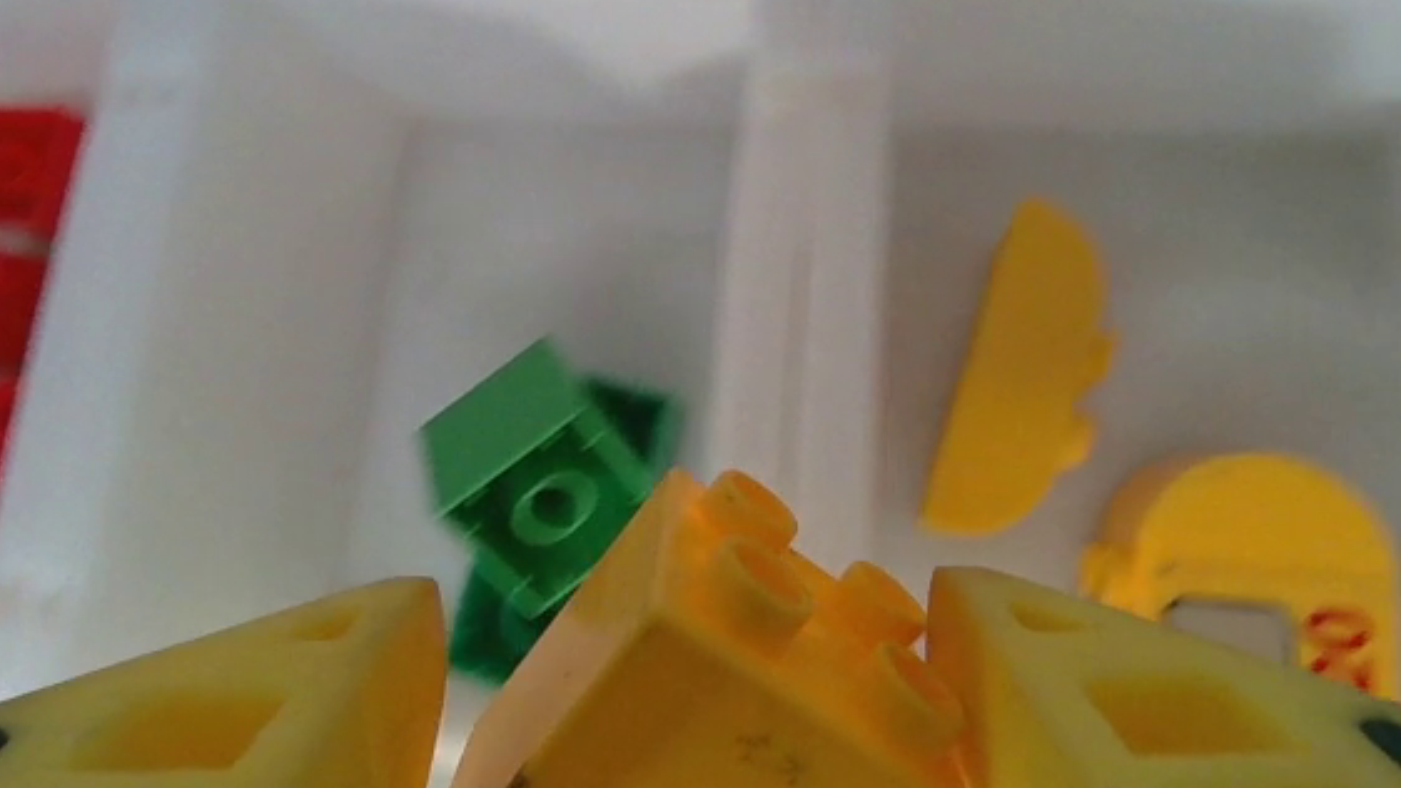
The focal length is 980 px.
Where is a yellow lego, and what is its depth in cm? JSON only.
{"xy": [1013, 430], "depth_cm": 17.3}
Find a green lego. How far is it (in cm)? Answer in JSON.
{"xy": [537, 477], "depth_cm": 17.3}
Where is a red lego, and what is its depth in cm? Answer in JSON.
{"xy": [16, 153], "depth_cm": 25.0}
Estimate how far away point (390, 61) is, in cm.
21.1
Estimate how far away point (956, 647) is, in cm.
8.2
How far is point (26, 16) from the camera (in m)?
0.209
